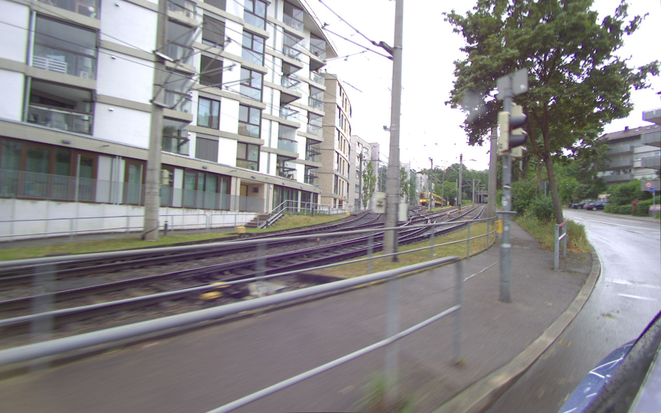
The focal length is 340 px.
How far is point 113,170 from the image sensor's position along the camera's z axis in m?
17.3

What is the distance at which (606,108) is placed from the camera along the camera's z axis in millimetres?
11568

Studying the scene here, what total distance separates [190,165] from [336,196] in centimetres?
2473

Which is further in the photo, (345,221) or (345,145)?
(345,145)

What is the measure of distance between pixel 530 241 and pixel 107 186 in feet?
62.3

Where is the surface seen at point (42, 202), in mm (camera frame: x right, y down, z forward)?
(-10766, 2, 12969)

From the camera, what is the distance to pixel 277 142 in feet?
103

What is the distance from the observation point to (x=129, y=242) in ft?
40.9

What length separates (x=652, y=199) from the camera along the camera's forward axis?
122 feet

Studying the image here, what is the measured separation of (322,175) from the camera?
42392mm

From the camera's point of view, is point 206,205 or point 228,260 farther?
point 206,205

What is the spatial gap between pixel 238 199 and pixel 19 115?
41.8 ft

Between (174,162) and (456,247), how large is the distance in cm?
1646

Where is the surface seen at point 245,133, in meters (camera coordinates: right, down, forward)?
(-6.86, -5.75, 29.31)

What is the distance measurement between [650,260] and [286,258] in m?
9.83

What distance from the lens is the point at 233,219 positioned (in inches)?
851

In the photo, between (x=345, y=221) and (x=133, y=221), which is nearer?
(x=133, y=221)

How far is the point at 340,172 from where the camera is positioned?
149 feet

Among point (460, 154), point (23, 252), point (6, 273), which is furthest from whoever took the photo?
point (460, 154)

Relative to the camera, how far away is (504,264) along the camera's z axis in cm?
775

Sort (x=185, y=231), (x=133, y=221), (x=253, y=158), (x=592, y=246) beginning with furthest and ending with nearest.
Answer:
1. (x=253, y=158)
2. (x=185, y=231)
3. (x=133, y=221)
4. (x=592, y=246)

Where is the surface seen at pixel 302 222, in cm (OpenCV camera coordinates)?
(-156, 122, 2214)

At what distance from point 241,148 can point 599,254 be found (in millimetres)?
25537
